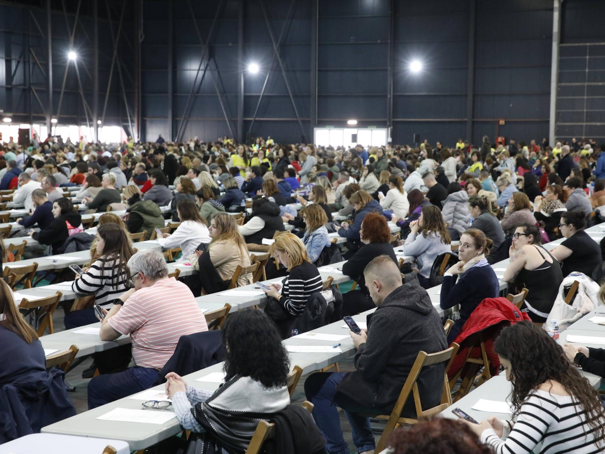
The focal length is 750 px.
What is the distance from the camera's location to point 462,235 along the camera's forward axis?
479 cm

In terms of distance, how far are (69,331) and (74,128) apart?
26.5m

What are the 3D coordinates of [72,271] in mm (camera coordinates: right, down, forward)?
(-2143, 416, 7001)

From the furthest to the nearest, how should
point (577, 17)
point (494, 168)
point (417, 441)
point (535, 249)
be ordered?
point (577, 17), point (494, 168), point (535, 249), point (417, 441)

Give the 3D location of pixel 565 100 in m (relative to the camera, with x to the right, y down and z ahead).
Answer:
(8.84, -4.25, 24.98)

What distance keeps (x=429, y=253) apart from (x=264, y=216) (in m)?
2.19

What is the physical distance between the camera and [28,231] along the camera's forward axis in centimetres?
942

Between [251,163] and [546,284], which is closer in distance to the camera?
[546,284]

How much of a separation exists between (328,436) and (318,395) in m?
0.22

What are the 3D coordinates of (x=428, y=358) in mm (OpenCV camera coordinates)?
(570, 596, 3378)

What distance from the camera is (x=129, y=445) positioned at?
2.76 meters

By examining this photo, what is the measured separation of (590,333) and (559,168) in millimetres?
11726

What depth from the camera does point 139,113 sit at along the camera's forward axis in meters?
31.7

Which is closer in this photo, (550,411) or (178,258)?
(550,411)

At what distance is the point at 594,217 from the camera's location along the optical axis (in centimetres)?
1023

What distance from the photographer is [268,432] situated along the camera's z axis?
105 inches

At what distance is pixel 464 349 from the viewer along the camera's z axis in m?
4.20

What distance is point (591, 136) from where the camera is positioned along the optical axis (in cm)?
2468

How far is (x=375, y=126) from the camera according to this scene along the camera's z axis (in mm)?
28380

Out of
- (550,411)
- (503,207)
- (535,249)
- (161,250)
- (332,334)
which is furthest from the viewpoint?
(503,207)

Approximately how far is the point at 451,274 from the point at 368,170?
9145mm

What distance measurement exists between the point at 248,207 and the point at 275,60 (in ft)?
60.8

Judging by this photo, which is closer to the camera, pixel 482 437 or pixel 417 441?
pixel 417 441
